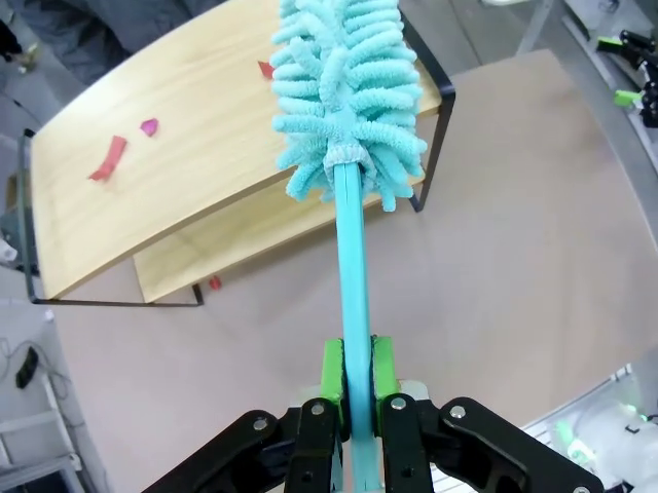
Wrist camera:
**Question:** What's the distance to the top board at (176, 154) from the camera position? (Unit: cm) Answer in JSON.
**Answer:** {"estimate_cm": 27.8}

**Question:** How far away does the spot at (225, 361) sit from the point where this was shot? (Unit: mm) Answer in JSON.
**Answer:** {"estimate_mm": 600}

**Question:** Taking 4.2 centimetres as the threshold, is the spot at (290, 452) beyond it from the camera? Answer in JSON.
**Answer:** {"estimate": true}

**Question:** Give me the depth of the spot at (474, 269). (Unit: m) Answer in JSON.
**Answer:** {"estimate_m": 0.557}

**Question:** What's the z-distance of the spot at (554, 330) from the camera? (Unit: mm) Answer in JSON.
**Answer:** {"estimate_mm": 523}

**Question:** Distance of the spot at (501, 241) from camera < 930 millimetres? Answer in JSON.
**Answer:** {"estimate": true}

